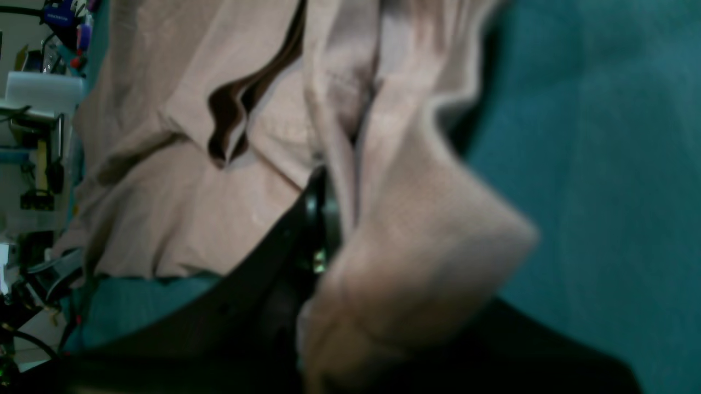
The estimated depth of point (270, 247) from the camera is 78 mm.
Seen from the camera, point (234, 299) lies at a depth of 60 mm.
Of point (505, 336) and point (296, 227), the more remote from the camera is point (296, 227).
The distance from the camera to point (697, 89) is 64 mm.
